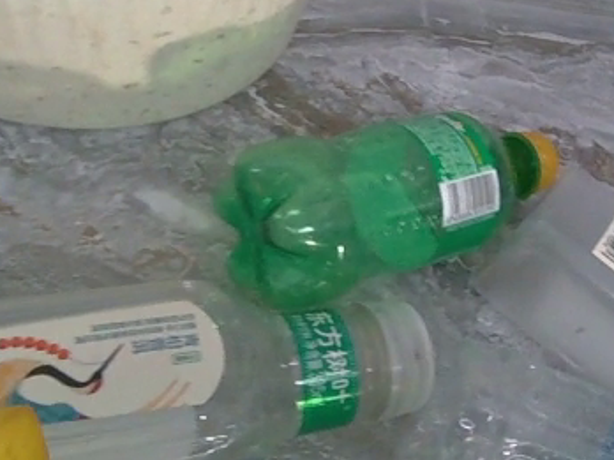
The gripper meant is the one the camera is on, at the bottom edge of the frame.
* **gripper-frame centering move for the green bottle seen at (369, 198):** left: 6 mm / down: 40 mm
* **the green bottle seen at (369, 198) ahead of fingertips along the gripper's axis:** 151 mm
